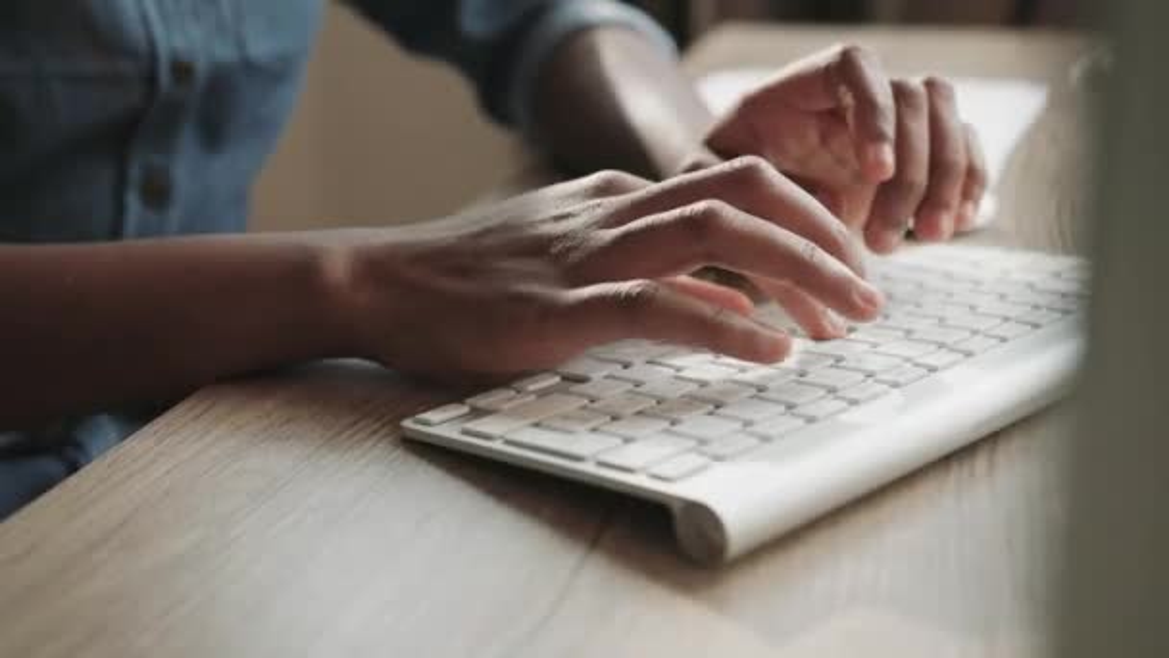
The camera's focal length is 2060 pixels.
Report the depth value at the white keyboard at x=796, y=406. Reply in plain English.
Around 26.0 inches.

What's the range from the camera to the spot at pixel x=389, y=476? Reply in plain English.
It's roughly 26.0 inches from the lens.

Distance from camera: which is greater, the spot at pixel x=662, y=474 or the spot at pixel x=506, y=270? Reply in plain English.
The spot at pixel x=506, y=270, by depth.

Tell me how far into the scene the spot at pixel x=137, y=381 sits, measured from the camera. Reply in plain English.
29.6 inches.

